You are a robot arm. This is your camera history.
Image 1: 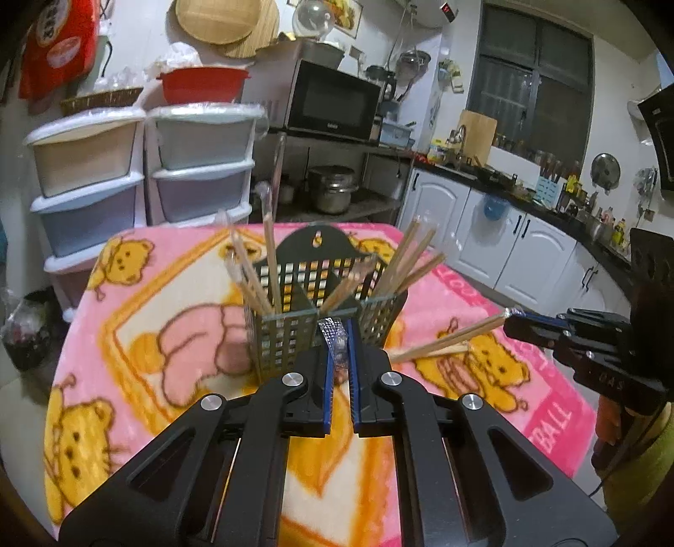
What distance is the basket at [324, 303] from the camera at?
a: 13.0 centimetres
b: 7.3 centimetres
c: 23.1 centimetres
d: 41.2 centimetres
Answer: c
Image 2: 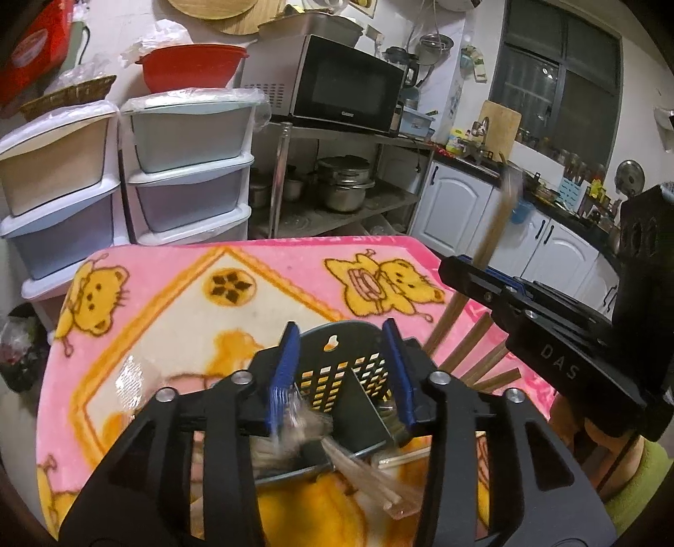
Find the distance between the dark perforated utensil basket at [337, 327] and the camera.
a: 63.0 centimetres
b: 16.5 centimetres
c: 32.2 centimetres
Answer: b
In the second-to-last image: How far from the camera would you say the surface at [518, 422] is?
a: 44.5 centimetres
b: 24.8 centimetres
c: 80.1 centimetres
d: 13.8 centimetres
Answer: b
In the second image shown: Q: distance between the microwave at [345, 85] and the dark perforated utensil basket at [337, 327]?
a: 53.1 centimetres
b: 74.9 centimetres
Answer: b
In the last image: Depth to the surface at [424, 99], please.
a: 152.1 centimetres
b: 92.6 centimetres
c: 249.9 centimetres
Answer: a
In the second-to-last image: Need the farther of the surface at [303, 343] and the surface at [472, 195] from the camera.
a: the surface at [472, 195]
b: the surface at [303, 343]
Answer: a
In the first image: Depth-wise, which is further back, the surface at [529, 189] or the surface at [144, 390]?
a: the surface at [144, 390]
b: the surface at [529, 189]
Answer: b
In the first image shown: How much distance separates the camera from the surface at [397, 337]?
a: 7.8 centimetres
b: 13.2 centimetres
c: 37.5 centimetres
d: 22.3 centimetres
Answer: c
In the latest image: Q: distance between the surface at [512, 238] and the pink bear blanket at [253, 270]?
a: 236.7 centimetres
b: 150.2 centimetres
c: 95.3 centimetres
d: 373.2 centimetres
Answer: b
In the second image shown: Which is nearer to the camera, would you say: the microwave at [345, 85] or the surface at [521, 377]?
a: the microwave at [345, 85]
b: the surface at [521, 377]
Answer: b
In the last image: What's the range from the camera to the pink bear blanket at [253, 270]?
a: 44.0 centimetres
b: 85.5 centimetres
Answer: a
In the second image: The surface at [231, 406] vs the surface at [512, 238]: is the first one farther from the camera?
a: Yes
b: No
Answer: b
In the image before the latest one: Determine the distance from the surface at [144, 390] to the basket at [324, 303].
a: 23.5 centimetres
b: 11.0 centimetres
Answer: a
